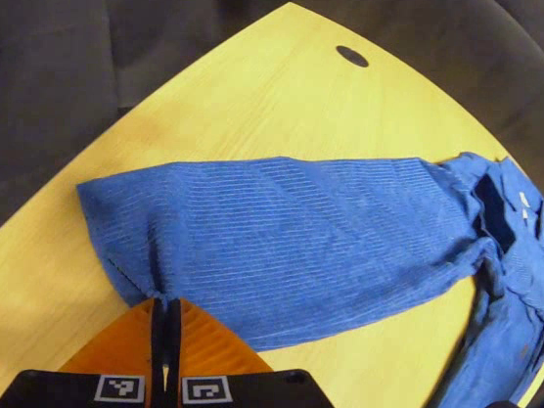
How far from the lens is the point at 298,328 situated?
0.577 ft

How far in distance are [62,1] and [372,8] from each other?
535 millimetres

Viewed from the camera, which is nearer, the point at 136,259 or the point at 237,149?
the point at 136,259

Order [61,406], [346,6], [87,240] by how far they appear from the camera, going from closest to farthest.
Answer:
[61,406] → [87,240] → [346,6]

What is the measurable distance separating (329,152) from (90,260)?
0.221 meters

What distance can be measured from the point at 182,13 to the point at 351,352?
677 mm

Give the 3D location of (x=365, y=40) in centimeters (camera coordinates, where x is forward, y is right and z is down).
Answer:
(48.9, 19.9, -32.4)

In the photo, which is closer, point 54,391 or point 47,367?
point 54,391

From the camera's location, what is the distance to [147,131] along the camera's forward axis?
8.56 inches

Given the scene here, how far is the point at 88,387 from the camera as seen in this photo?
6.0 cm

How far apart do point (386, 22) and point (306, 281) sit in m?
0.503

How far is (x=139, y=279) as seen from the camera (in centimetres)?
15.8

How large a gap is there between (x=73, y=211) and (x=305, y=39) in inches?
16.34

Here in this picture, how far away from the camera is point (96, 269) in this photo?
0.512 feet

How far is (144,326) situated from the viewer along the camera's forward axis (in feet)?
0.356

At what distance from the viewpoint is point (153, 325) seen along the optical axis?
0.363ft

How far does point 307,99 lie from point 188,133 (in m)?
0.151

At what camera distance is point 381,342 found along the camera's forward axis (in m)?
0.210

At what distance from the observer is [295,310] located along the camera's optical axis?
18.1 cm

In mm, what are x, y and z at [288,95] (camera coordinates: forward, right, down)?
(309, 23, -125)

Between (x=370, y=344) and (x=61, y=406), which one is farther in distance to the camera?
(x=370, y=344)

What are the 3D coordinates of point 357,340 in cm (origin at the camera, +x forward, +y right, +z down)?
(19.9, 6.9, 10.7)

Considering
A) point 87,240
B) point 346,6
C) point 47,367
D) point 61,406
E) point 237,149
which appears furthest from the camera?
point 346,6
